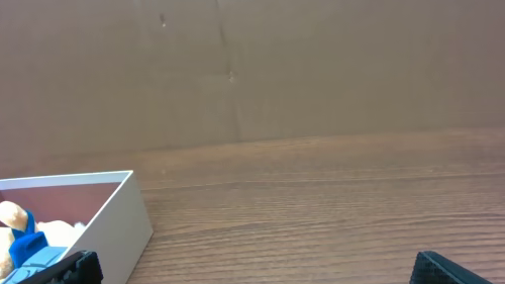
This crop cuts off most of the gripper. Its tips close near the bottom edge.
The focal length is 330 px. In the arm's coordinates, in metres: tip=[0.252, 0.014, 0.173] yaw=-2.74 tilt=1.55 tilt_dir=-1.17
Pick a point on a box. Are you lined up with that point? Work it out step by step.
Box: pixel (94, 198)
Going straight down, the gripper lands: below the image
Offset right in the image ≈ -0.213 m
Offset up in the image ≈ 0.266 m
Image right, in the arm's axes = (cos(yaw), sin(yaw)) = (cos(-2.74), sin(-2.74)) = (-0.920, -0.391)
Image up, in the arm's axes = (-sin(yaw), cos(yaw)) = (0.391, -0.920)
Move = offset right × image right + offset up × image up = -0.213 × (-0.920, -0.391) + 0.266 × (0.391, -0.920) = (0.300, -0.161) m
New position = tip + move = (0.252, 0.014) + (0.300, -0.161) = (0.552, -0.147) m
Length of the move = √(0.300² + (-0.161)²) = 0.340 m
Lined up (within 0.02 m)? 0.340 ≥ 0.02, so no
